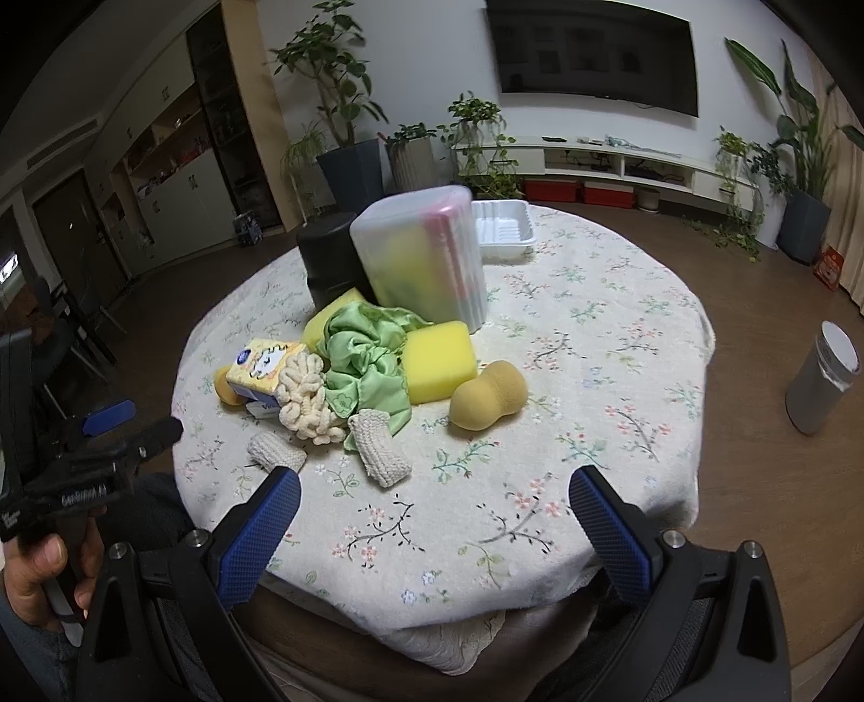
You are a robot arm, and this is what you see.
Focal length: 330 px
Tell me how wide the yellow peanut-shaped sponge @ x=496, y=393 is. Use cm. My estimate is 3.2 centimetres.
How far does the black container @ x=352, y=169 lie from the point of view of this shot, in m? Somewhere near 1.731 metres.
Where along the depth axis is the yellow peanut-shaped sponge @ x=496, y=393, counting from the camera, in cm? About 21.7 centimetres from the camera.
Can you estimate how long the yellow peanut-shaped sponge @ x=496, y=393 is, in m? 0.057 metres, roughly.
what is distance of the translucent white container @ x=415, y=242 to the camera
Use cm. Close to 25.3 centimetres.
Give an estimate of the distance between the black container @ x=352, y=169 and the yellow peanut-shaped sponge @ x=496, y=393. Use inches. Roughly 81.2 inches in a straight line.
